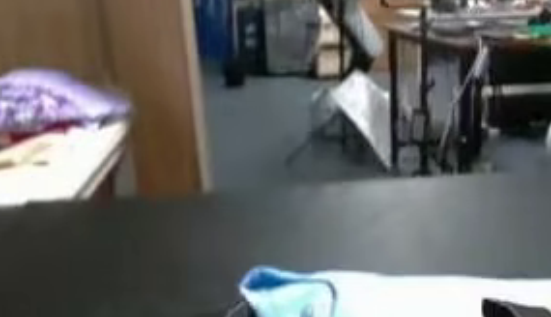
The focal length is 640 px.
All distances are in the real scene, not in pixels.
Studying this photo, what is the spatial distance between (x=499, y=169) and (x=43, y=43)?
2504mm

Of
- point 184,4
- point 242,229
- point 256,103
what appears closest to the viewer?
point 242,229

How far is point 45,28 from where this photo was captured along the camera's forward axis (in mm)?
1430

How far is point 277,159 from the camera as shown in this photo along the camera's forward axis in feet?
12.13

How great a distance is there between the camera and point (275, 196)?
68.0cm

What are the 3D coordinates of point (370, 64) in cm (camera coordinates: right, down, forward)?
(61.8, -60.2, 406.0)

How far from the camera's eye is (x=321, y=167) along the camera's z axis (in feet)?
11.37

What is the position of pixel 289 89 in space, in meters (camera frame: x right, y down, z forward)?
(0.136, -0.609, 5.691)

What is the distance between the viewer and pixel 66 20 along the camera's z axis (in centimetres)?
143.7

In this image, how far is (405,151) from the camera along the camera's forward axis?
11.360 ft

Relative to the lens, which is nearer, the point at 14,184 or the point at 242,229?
the point at 242,229

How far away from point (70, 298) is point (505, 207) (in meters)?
0.40

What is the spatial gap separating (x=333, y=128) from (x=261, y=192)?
3300 mm

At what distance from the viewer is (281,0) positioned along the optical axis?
6246 millimetres

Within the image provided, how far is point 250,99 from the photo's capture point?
539.8cm

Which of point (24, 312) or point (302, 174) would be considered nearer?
point (24, 312)

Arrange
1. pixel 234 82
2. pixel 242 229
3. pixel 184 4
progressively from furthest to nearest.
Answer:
pixel 234 82, pixel 184 4, pixel 242 229

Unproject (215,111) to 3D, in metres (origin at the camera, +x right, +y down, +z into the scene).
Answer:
(-0.445, -0.363, 4.977)

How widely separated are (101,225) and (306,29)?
5.74 metres

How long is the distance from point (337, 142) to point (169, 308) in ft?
11.43

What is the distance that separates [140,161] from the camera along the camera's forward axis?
1295 mm

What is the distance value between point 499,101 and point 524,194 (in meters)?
3.60

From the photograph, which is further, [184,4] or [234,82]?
[234,82]
